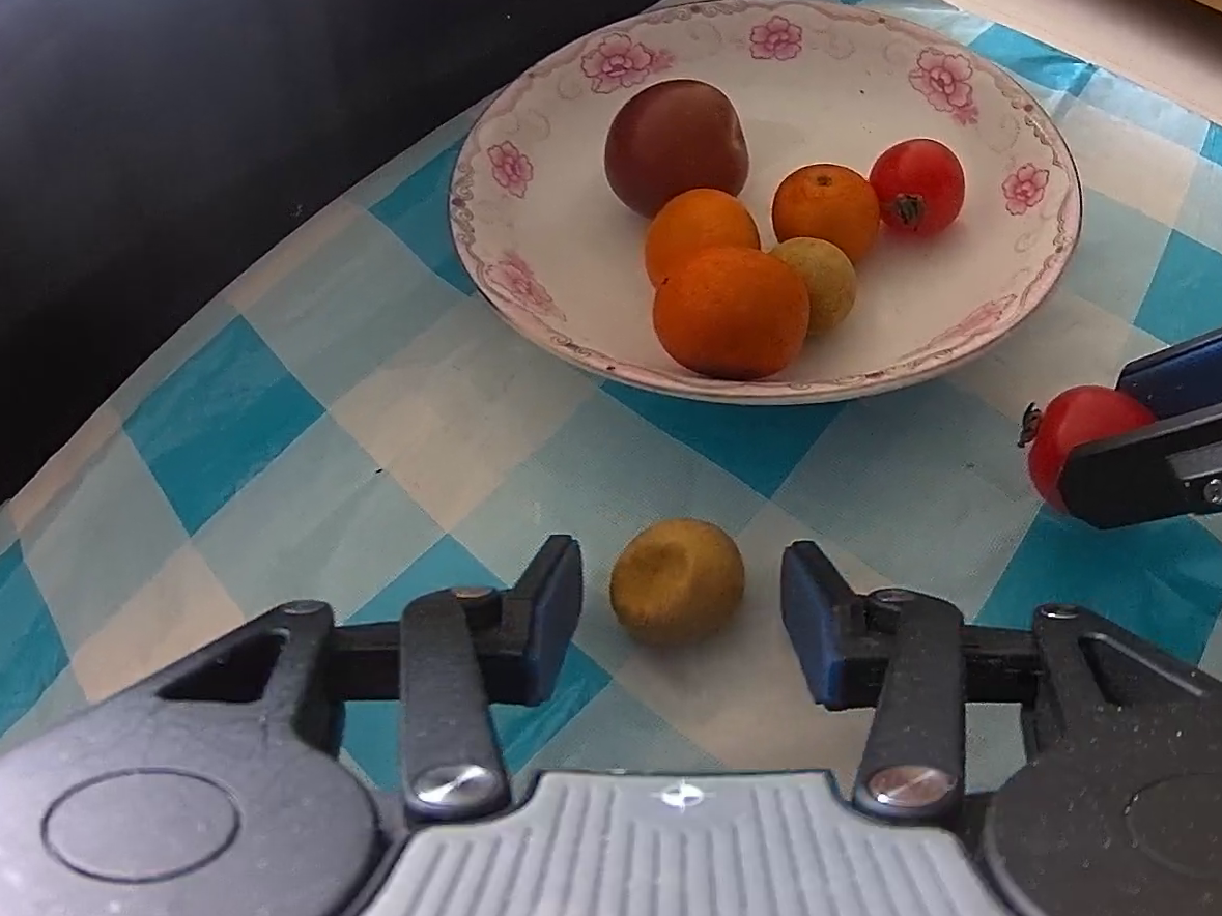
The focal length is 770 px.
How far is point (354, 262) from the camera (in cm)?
23.7
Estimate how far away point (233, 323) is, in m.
0.224
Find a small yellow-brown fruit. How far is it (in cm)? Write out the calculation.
Location: (676, 581)
Opposite edges: (609, 590), (746, 575)
Apparent size = sqrt((746 - 609)^2 + (590 - 575)^2) = 138 px
True size: about 2.9 cm
Depth = focal length * true size / apparent size = 770 * 2.9 / 138 = 16.2 cm
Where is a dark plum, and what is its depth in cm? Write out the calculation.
Location: (676, 161)
Opposite edges: (604, 164), (741, 127)
Apparent size = sqrt((741 - 604)^2 + (164 - 127)^2) = 142 px
True size: about 4.1 cm
Depth = focal length * true size / apparent size = 770 * 4.1 / 142 = 22.2 cm
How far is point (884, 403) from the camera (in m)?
0.194
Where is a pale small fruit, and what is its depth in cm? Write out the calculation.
Location: (819, 281)
Opposite edges: (799, 237), (842, 321)
Apparent size = sqrt((842 - 799)^2 + (321 - 237)^2) = 94 px
True size: about 2.4 cm
Depth = focal length * true size / apparent size = 770 * 2.4 / 94 = 19.7 cm
